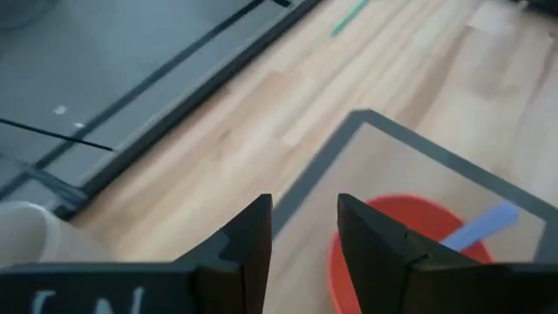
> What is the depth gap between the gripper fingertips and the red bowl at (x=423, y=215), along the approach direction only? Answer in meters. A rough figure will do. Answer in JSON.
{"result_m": 0.16}
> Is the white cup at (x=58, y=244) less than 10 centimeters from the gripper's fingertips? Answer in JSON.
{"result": false}
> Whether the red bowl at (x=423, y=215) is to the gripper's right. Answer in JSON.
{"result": true}
